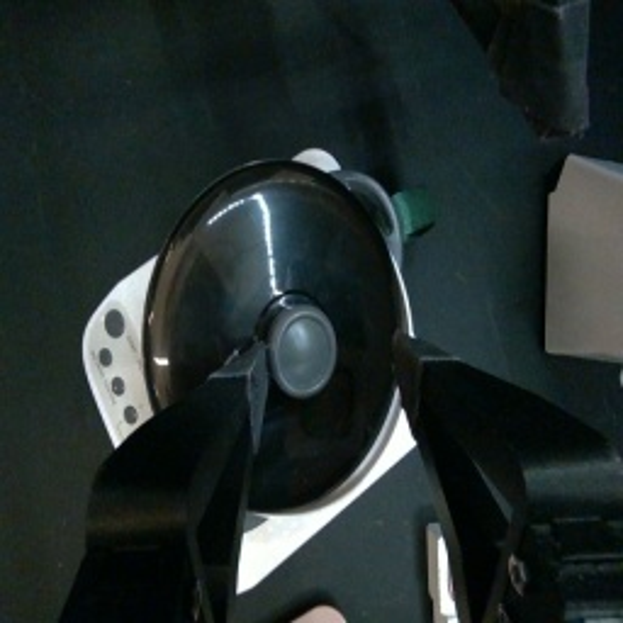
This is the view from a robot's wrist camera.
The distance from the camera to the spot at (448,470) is 112 millimeters.
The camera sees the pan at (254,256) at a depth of 151 millimeters.
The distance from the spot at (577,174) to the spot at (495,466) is 253 millimeters.
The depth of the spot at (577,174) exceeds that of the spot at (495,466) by 182 millimeters.
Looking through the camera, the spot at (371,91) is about 270 millimeters away.
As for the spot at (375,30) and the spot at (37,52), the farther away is the spot at (375,30).
